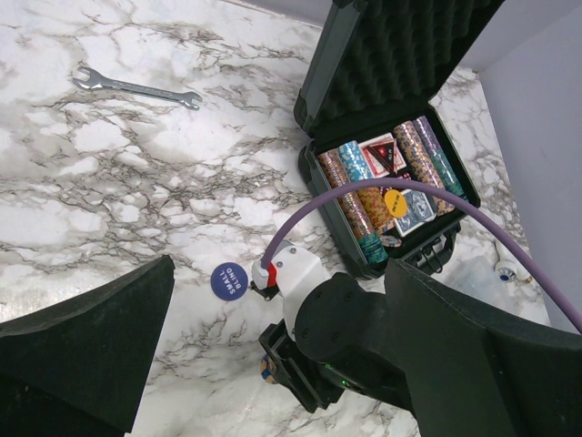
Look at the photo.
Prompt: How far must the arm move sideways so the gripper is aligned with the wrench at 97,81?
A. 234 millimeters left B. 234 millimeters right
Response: A. 234 millimeters left

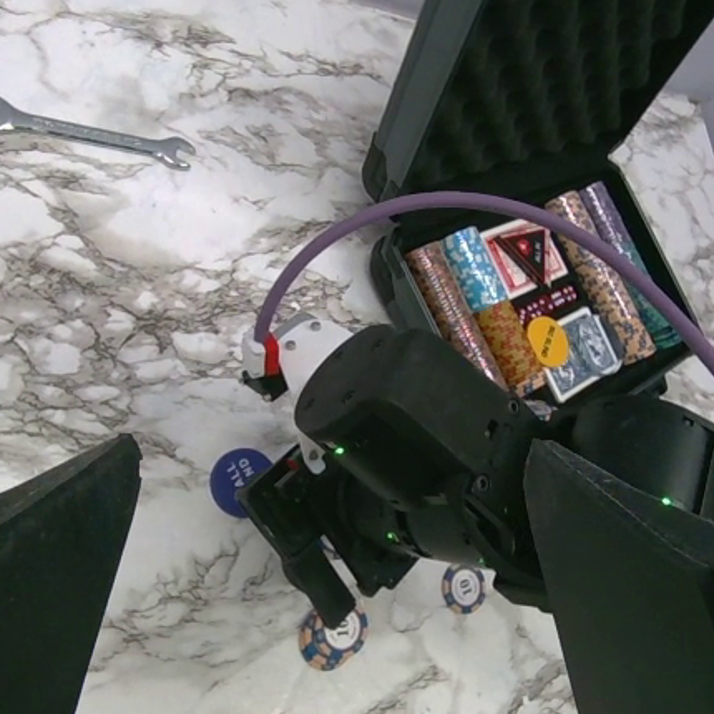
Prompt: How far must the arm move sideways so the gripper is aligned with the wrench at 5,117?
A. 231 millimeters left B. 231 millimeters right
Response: A. 231 millimeters left

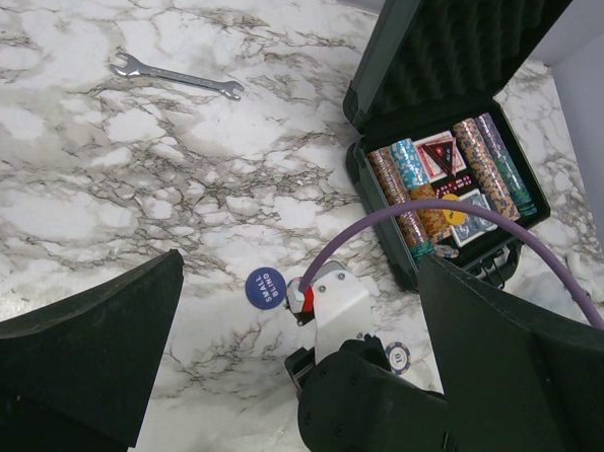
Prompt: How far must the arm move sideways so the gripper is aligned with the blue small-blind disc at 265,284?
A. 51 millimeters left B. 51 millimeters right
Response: A. 51 millimeters left

